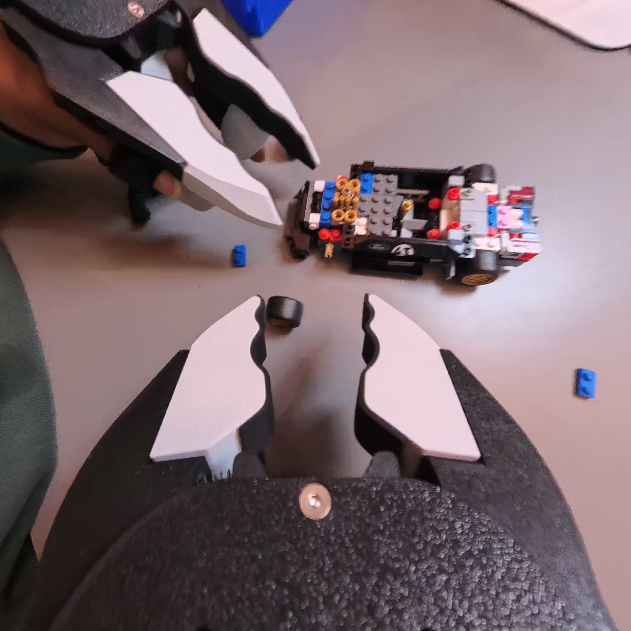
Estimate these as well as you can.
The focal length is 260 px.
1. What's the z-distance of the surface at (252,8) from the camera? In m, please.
0.231m
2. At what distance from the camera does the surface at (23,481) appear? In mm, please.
145mm
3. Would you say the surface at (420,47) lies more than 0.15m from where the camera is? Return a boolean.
true
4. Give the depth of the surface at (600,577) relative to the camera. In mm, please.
135mm
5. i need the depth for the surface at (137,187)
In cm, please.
14.5cm
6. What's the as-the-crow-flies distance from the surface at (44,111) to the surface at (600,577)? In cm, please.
37.2cm
